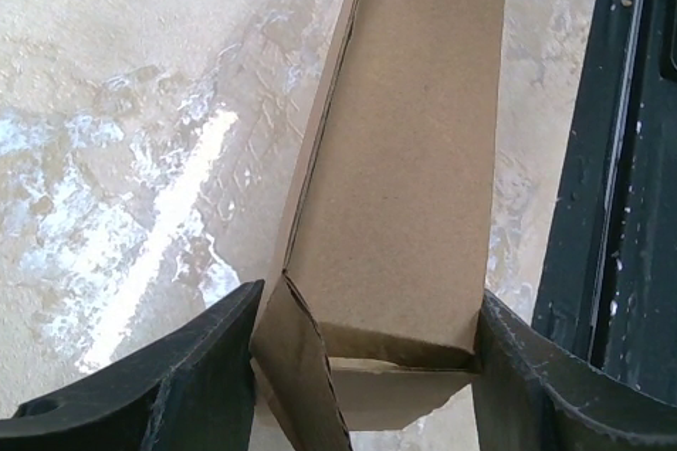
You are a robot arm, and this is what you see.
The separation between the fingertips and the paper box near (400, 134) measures 0.04 m.
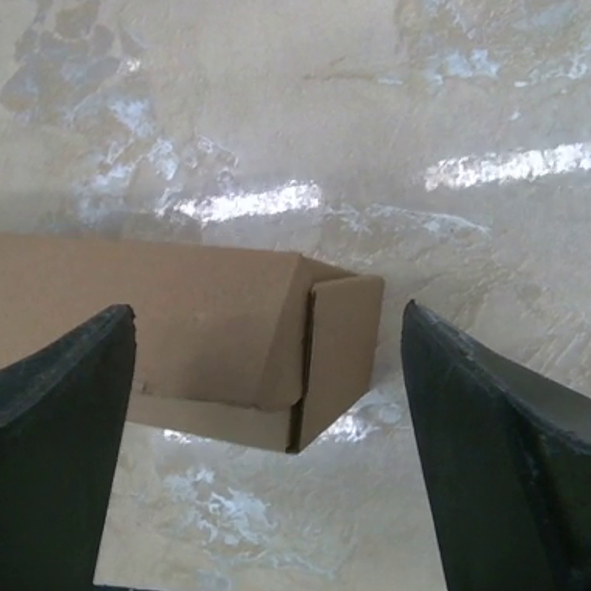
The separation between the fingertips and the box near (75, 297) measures 0.07 m.
